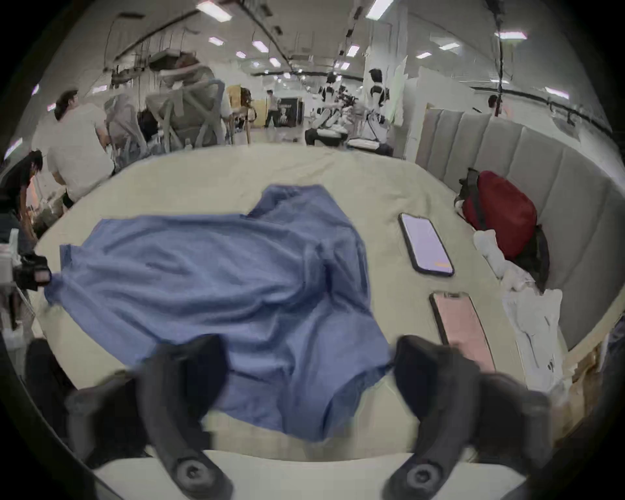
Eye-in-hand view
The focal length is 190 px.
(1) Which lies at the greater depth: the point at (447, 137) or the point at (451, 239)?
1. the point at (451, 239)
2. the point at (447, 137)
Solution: 2.
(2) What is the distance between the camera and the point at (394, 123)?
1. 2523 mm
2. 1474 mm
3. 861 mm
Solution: 1.
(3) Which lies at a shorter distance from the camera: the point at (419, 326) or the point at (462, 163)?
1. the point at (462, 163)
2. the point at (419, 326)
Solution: 2.
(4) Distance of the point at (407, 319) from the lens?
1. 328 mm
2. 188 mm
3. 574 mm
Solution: 2.
